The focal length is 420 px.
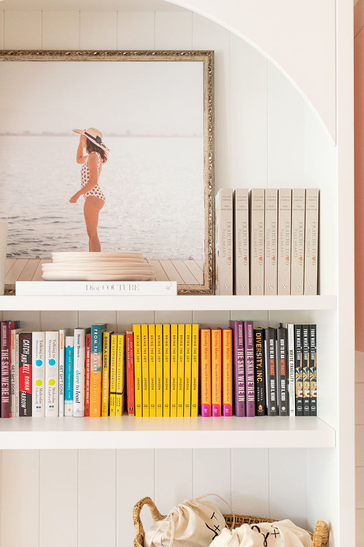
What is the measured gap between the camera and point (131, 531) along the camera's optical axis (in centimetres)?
132

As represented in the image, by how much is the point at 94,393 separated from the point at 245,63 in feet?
3.66

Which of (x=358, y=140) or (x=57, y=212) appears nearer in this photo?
(x=358, y=140)

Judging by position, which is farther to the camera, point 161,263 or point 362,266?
point 161,263

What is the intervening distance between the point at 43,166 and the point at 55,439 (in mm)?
801

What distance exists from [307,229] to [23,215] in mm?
854

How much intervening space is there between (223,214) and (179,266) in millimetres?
235

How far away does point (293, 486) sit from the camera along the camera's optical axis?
1320mm

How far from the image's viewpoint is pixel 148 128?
133cm

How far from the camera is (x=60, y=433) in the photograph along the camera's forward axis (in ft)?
3.37

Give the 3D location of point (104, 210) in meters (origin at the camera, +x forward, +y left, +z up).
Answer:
(1.32, 0.24, 0.20)

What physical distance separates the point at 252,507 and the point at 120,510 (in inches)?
16.2

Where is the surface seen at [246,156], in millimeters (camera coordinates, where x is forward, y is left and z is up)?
(1348, -207, 374)

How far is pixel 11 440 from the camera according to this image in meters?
1.02

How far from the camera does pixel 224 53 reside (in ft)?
4.42

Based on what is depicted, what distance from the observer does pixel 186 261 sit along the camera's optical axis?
1.32 meters

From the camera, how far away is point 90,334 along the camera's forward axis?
1221 millimetres

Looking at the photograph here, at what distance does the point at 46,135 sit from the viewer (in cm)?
132

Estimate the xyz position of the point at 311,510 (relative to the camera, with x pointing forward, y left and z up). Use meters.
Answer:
(1.25, -0.38, -0.70)

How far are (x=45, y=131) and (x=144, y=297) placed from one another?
676 millimetres
